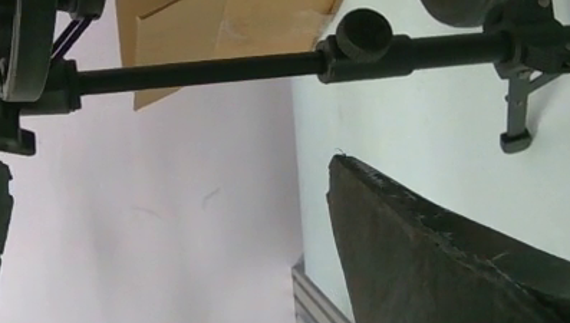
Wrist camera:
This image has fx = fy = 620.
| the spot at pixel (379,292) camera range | 0.12 metres |
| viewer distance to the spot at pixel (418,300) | 0.10 metres |
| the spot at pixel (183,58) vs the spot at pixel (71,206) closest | The spot at pixel (183,58) |
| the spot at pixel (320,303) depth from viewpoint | 0.85 metres |
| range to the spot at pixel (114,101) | 0.85 metres |
